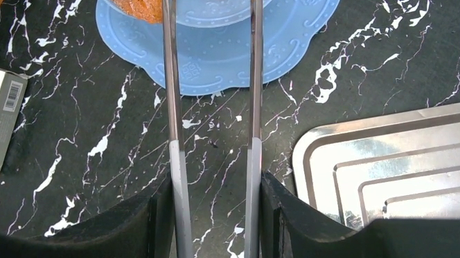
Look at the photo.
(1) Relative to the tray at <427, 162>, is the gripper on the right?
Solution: No.
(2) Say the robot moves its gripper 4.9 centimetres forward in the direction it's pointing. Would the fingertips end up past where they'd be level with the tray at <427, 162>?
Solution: No.
